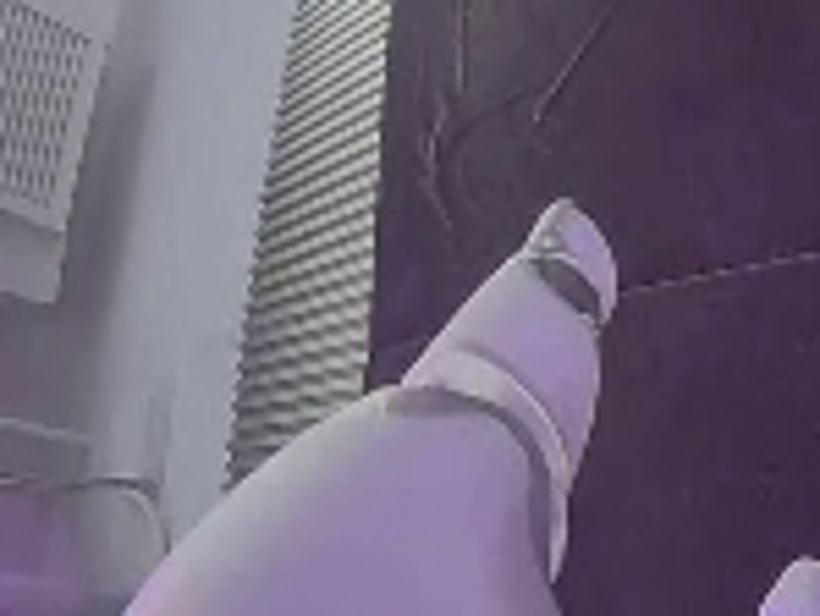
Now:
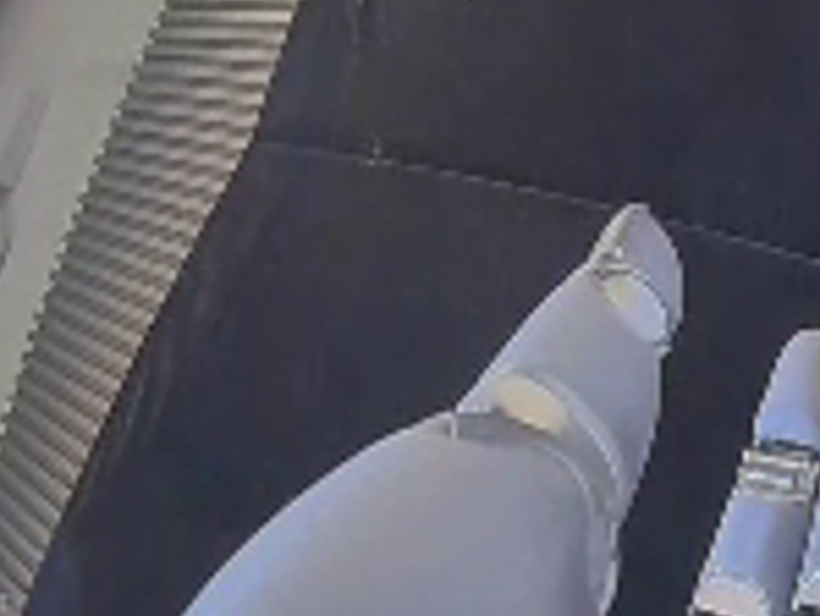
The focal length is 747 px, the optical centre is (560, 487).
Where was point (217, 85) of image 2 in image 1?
[323, 311]
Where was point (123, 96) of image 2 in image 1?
[239, 356]
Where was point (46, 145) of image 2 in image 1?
[181, 430]
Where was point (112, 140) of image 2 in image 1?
[241, 401]
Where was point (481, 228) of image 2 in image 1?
[622, 347]
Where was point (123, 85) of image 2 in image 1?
[237, 346]
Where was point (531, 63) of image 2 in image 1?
[621, 160]
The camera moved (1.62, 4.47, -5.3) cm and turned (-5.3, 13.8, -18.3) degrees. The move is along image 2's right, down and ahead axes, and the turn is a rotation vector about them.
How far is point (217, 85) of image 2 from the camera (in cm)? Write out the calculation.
In image 1: (323, 311)
Lens distortion: too large to triangulate
Depth by eye ≈ 138.4 cm
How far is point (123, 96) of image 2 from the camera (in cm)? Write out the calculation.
In image 1: (239, 356)
Lens distortion: too large to triangulate
Depth by eye ≈ 153.8 cm
